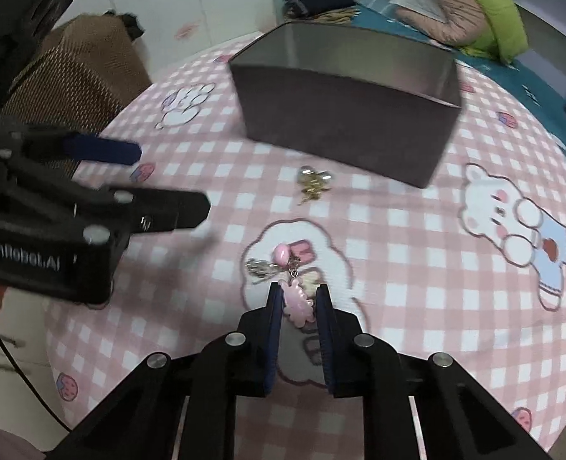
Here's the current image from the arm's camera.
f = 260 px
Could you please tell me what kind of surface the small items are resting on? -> They are resting on a pink and white checked cloth printed with white cartoon characters.
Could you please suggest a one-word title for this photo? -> Grasping
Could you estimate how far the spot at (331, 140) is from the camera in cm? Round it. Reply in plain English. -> About 15 cm from the camera.
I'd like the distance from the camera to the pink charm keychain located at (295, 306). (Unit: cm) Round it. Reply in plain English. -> 13 cm.
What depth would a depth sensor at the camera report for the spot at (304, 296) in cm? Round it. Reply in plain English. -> 13 cm from the camera.
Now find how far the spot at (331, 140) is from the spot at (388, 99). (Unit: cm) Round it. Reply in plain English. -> 5 cm or so.
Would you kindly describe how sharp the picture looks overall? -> The picture is a little soft and grainy, though the main objects are still clear enough to make out.
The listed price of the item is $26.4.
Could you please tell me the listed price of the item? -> The listed price of the item is $26.4.
